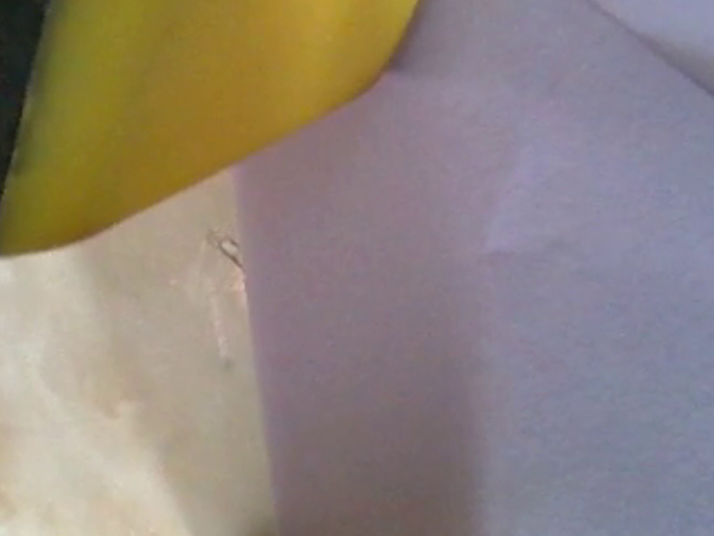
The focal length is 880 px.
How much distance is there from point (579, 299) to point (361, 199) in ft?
0.068

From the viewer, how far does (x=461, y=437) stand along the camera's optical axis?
80 mm

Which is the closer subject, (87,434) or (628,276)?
(628,276)

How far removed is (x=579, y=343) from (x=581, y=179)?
1.3 cm

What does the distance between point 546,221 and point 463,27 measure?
1.7cm

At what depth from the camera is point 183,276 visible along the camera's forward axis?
0.091 m

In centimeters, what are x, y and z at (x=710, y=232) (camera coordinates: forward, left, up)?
(6.8, -2.6, 0.3)

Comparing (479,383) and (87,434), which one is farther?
(87,434)

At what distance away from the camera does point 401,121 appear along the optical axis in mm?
78

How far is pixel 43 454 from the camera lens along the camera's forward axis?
10.5cm

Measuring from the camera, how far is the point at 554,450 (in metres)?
0.076

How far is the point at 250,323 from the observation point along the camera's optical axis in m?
0.088

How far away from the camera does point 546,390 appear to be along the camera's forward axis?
2.97 inches

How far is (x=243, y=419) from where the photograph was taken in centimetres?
9.0

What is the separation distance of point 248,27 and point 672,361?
4.2cm

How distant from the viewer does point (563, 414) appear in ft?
0.247

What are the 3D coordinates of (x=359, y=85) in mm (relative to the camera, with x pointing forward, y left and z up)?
(72, 0, 15)

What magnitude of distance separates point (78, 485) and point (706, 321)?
0.072 meters

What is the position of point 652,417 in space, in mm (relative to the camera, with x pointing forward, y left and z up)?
(72, -23, -12)

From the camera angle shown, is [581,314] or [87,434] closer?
[581,314]
